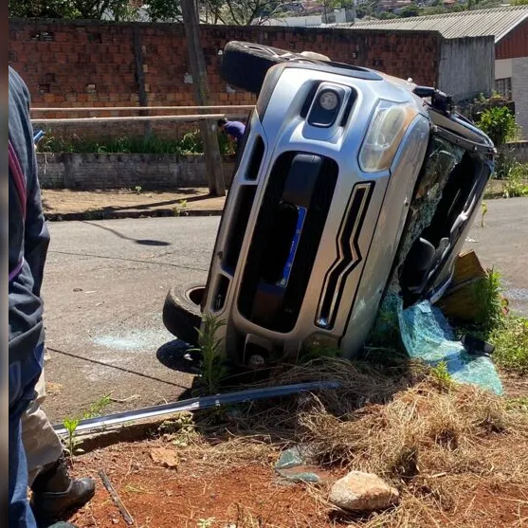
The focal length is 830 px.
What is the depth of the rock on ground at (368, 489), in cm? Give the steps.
Edges: (330, 487), (398, 499)
True size ≈ 28.5 cm
Apparent size = √((398 − 330)² + (499 − 487)²) = 69 px
Distance from the camera = focal length × true size / apparent size = 830 × 28.5 / 69 = 342.8 cm
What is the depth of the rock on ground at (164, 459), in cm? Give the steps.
Edges: (149, 454), (179, 460)
True size ≈ 14.2 cm
Apparent size = √((179 − 149)² + (460 − 454)²) = 31 px
Distance from the camera = focal length × true size / apparent size = 830 × 14.2 / 31 = 380.2 cm
